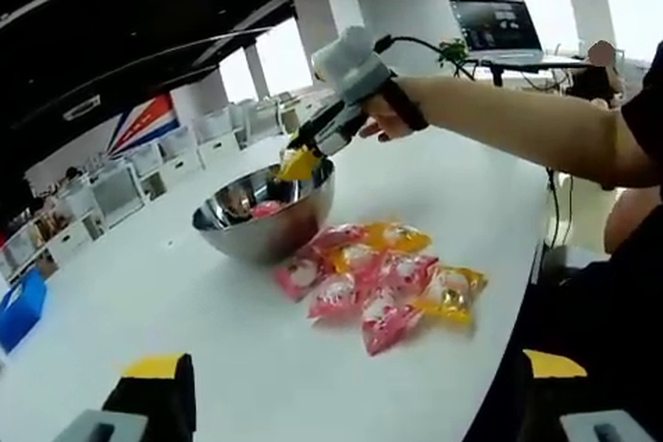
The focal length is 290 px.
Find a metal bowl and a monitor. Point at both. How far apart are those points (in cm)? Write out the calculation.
Metal bowl: pixel (235, 230), depth ≈ 28.0 cm
Monitor: pixel (494, 21), depth ≈ 72.2 cm
Gap across the image ≈ 87.4 cm
Depth gap = 72.2 - 28.0 = 44.2 cm
Distance = √(gap across the image² + depth gap²) = √(87.4² + 44.2²) = 97.9 cm
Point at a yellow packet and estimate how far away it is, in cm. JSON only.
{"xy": [453, 288], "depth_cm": 23.2}
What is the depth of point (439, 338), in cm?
21.3
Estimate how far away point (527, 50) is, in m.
0.754
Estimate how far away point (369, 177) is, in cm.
54.5
